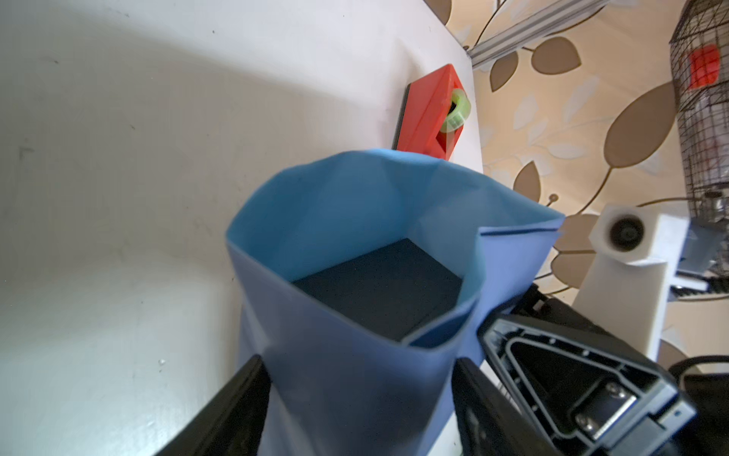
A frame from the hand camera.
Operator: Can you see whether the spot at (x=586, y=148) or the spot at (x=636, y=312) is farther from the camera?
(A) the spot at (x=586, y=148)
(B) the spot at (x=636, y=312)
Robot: A
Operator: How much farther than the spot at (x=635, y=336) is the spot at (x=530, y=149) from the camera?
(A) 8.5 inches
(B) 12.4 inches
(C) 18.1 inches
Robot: C
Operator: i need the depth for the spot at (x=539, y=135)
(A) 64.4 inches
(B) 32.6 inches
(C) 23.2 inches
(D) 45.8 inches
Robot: C
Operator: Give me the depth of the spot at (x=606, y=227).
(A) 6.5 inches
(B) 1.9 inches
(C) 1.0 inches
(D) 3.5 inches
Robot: A
